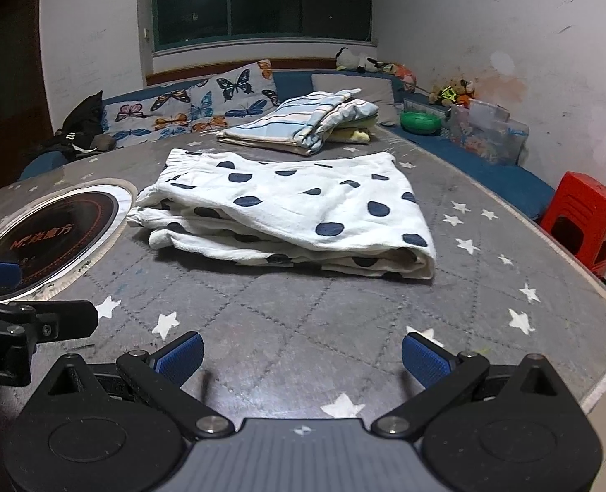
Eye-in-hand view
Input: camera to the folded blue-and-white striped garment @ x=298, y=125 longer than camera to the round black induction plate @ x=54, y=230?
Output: Yes
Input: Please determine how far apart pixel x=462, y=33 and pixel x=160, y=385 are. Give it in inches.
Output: 94.1 in
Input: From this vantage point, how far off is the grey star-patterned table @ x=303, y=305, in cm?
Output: 20.6 cm
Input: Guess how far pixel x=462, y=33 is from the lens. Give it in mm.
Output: 1535 mm
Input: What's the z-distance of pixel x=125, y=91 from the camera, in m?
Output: 1.715 m
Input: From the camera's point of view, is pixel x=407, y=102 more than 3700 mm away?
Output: No
